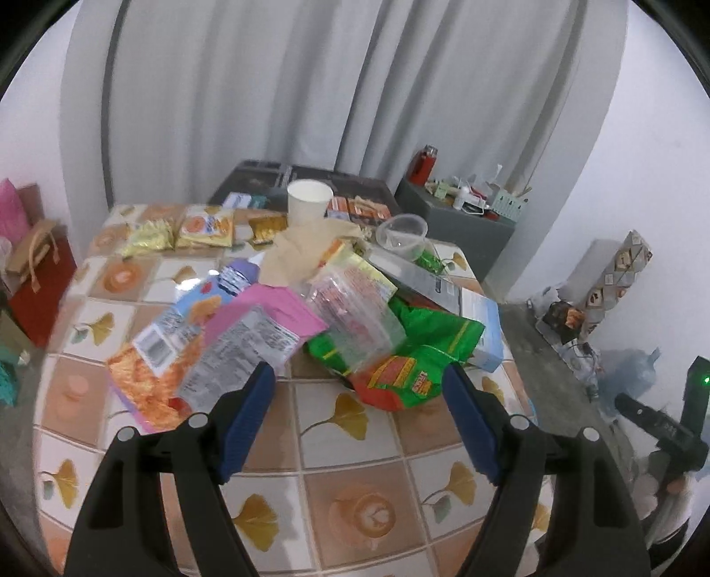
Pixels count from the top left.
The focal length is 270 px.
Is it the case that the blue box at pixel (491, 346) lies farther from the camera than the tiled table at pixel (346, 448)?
yes
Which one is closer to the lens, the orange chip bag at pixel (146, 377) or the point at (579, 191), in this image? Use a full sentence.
In the depth comparison of the orange chip bag at pixel (146, 377) and the point at (579, 191), the closer one is the orange chip bag at pixel (146, 377).
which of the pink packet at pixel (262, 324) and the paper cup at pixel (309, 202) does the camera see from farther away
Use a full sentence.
Given the pink packet at pixel (262, 324) and the paper cup at pixel (309, 202), the farther one from the lens is the paper cup.
